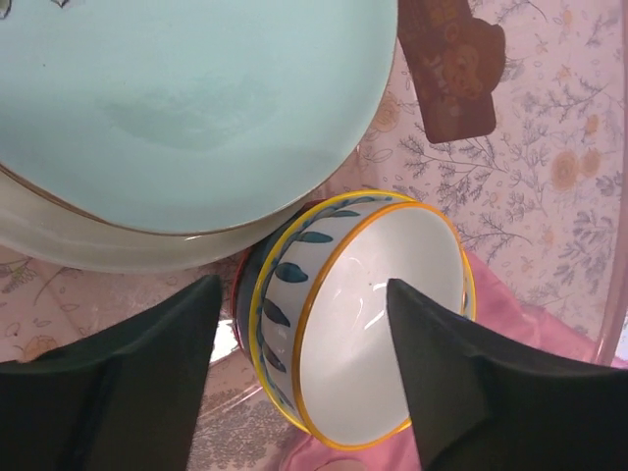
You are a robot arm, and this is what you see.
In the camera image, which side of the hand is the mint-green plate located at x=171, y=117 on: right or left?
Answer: Left
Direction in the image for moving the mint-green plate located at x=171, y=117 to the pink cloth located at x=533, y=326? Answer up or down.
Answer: Down
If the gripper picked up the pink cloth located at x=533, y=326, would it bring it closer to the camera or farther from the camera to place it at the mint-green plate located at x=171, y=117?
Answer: Closer
